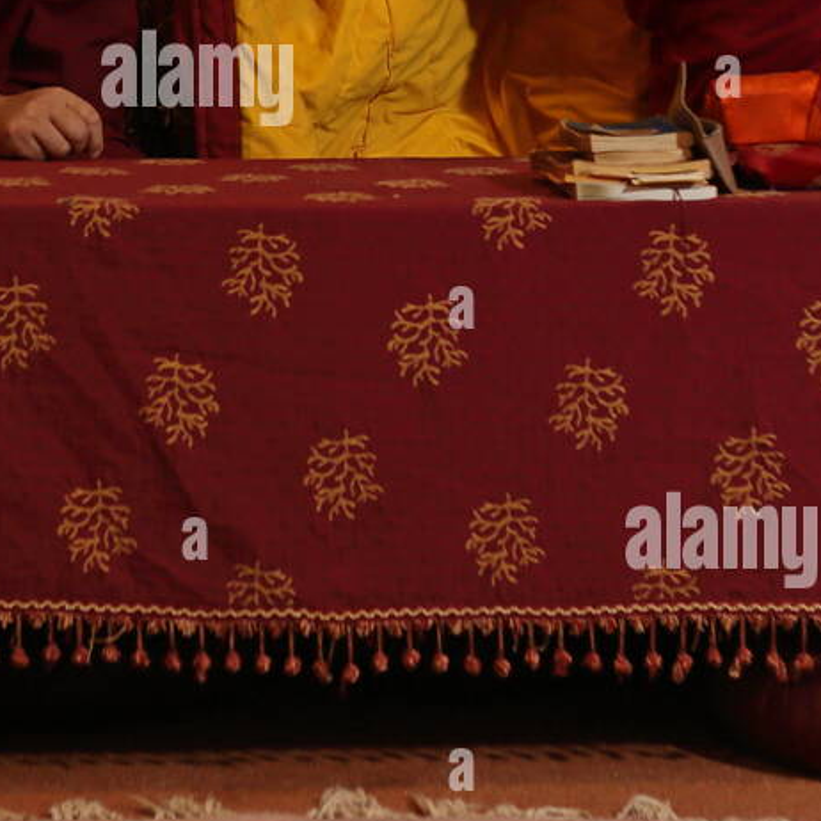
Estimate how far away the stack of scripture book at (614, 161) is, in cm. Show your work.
Edges: (532, 161), (712, 161)
Real size: about 22.3 cm
Apparent size = 712 - 532 = 180 px
Focal length: about 2100 px
Distance from the camera = focal length * real size / apparent size = 2100 * 22.3 / 180 = 260.2 cm
